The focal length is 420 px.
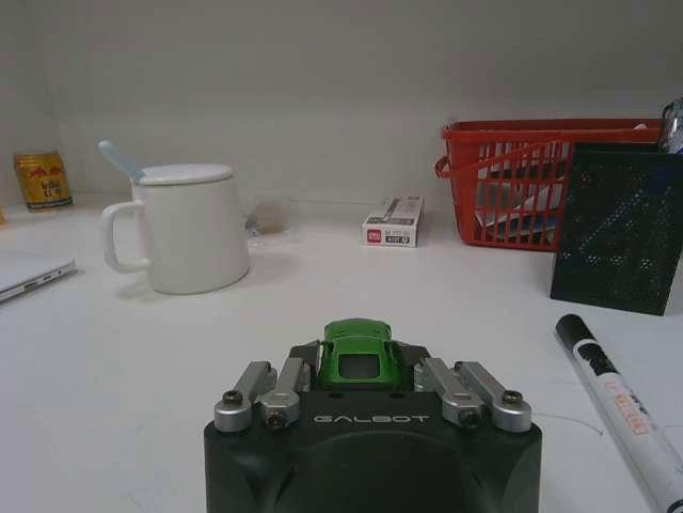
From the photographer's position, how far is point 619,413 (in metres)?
0.18

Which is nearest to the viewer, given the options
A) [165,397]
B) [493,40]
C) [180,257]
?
[165,397]

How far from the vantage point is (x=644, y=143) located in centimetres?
31.6

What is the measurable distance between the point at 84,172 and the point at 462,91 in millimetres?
691

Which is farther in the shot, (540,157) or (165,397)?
(540,157)

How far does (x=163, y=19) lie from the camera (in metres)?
0.63

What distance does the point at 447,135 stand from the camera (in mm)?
400

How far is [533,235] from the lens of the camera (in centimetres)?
40.9

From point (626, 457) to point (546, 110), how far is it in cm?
45.2

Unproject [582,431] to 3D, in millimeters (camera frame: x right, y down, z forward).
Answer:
(114, 80, 193)

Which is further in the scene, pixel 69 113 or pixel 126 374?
pixel 69 113

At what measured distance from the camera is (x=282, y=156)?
2.119 feet

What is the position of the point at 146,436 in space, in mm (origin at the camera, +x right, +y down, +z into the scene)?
(-92, 85, 200)

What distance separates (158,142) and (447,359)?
25.46 inches

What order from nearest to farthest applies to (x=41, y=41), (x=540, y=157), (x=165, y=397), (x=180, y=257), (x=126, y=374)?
(x=165, y=397)
(x=126, y=374)
(x=180, y=257)
(x=540, y=157)
(x=41, y=41)

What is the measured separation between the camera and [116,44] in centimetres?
67.2

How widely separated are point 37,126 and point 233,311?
0.68m

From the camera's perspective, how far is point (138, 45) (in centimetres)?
66.0

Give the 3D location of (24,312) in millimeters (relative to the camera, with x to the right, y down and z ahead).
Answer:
(-249, 42, 329)

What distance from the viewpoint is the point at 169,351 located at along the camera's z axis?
0.885 feet

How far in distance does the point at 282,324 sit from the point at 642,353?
9.01 inches

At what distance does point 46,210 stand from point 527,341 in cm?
70.9
